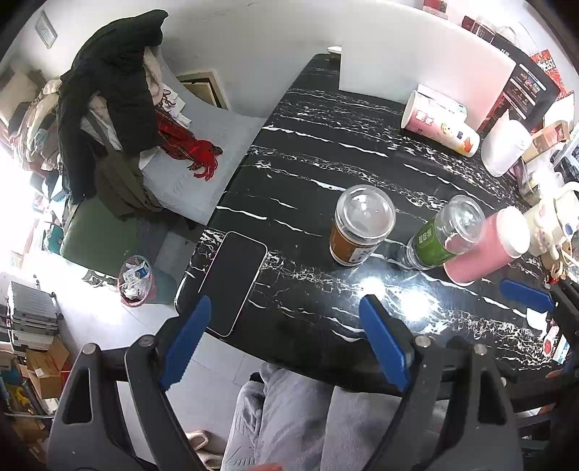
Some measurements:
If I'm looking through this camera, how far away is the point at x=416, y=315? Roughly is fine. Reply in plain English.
It's 269 mm away.
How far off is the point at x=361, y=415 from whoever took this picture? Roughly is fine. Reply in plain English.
Looks like 223 mm.
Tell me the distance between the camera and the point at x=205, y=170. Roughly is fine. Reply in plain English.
About 767 mm from the camera.
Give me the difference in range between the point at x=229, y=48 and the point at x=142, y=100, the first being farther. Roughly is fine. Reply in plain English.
The point at x=229, y=48 is 91 mm farther back.
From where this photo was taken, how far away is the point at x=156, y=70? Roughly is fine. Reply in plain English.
Depth: 549 mm.
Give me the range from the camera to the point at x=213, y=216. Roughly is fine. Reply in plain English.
367 mm, roughly.
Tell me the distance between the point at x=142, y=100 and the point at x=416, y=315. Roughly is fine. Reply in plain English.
Roughly 904 mm.
